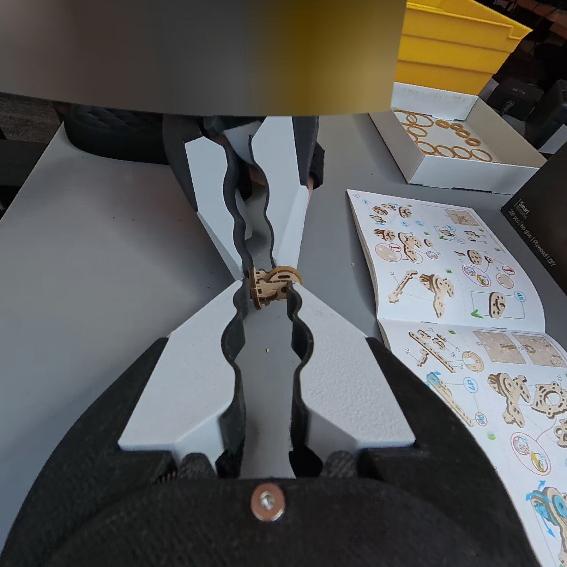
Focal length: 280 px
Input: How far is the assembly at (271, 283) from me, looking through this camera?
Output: 0.155 m.
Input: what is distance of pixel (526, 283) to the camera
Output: 0.244 m.
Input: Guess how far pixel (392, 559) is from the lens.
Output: 0.041 m.
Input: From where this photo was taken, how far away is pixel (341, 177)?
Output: 0.314 m.
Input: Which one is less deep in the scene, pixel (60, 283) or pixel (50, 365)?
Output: Pixel (50, 365).
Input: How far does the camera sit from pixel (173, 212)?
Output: 0.235 m.
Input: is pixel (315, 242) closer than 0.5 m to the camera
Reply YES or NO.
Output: YES.
